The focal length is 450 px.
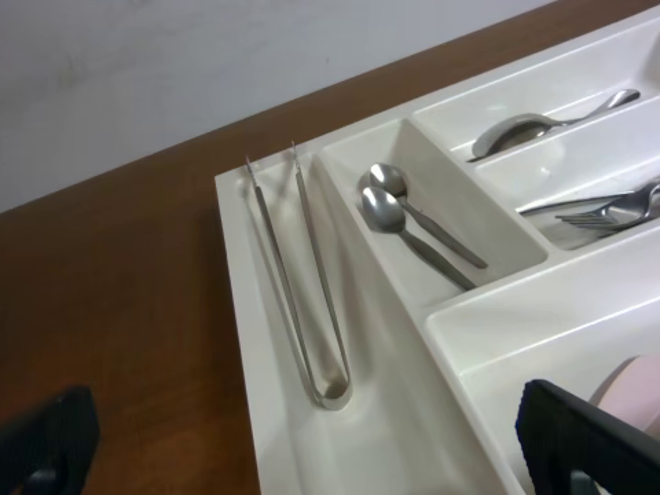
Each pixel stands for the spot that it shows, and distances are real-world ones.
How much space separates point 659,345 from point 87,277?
0.445 metres

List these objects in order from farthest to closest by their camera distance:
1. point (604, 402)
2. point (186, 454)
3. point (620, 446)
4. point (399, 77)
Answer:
point (399, 77)
point (186, 454)
point (604, 402)
point (620, 446)

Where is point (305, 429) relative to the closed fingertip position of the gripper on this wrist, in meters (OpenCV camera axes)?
(-0.007, 0.059, 0.132)

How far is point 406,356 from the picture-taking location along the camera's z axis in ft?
0.856

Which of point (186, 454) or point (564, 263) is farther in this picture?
point (186, 454)

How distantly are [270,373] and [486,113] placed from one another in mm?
308

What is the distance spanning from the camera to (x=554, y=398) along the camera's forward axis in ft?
0.278

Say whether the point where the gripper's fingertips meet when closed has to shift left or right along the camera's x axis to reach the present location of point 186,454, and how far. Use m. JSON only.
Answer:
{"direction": "left", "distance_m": 0.080}

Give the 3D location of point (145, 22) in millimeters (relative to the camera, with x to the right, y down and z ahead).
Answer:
(-213, -258, 501)

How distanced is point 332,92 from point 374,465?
0.473 metres

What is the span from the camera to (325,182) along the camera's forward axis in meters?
0.374

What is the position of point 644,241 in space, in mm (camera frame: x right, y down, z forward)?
(164, -3, 238)

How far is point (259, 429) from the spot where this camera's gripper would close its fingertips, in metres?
0.120

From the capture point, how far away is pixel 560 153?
323 mm

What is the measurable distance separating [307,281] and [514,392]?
159mm

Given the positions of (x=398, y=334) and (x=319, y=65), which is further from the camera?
(x=319, y=65)

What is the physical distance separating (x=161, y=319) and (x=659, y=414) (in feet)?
1.048

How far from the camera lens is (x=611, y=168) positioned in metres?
0.336

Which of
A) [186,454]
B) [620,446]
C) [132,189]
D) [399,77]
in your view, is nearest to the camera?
[620,446]

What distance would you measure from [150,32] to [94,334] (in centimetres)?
35.6

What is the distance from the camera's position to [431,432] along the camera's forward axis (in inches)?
9.16

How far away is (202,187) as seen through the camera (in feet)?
1.604

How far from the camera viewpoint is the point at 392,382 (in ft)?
0.852

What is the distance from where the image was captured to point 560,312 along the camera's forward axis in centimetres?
25.1

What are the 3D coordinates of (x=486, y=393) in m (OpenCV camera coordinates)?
(0.083, 0.079, 0.242)

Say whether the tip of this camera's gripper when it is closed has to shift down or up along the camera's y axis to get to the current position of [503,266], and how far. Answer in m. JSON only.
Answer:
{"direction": "up", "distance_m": 0.022}

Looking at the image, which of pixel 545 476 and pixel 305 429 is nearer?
pixel 545 476
